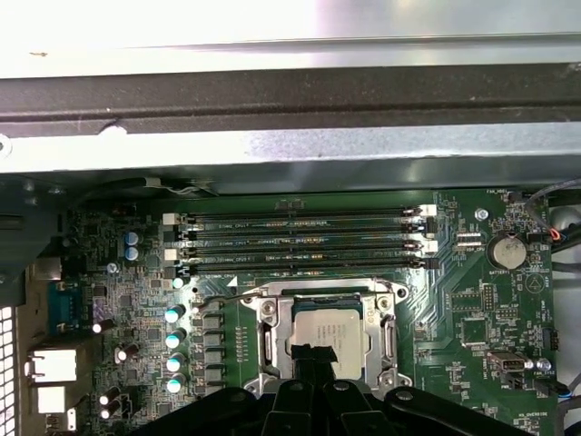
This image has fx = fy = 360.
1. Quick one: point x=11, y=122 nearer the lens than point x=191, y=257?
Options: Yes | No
Yes
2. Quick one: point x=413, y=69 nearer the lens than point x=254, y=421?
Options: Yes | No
Yes
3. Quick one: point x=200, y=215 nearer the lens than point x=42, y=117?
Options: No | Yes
No
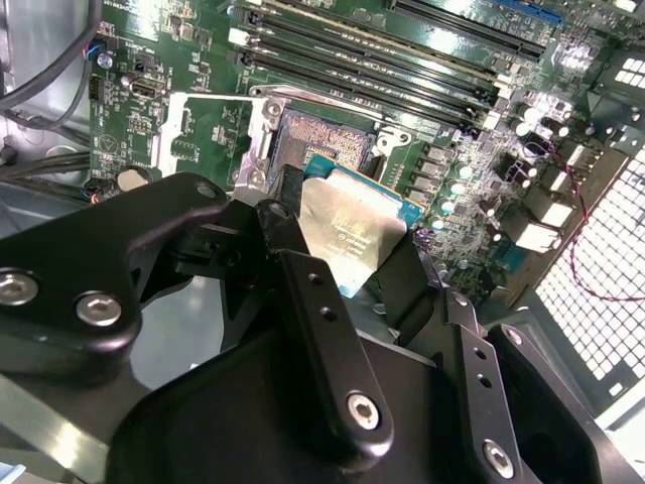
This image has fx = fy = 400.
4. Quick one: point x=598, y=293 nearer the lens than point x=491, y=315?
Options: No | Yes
Yes
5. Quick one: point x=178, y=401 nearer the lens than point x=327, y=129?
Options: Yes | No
Yes
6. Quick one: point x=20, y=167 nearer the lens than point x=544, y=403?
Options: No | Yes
No
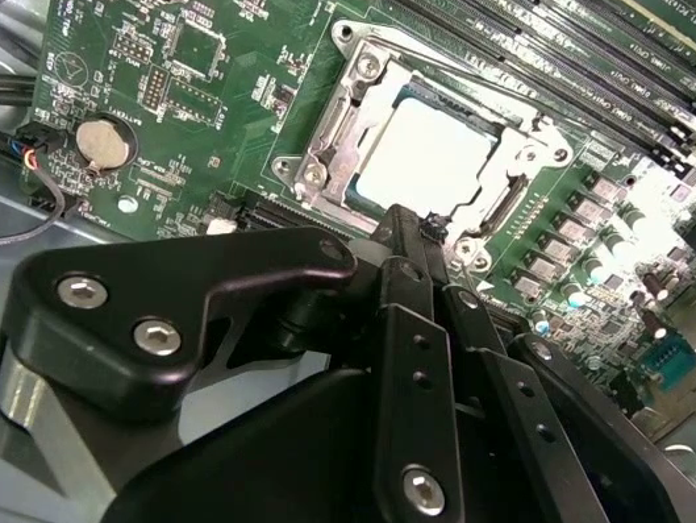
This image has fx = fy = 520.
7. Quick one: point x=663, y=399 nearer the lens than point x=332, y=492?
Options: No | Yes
No
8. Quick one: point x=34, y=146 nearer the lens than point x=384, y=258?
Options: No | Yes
No
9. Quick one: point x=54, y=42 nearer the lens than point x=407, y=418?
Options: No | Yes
No
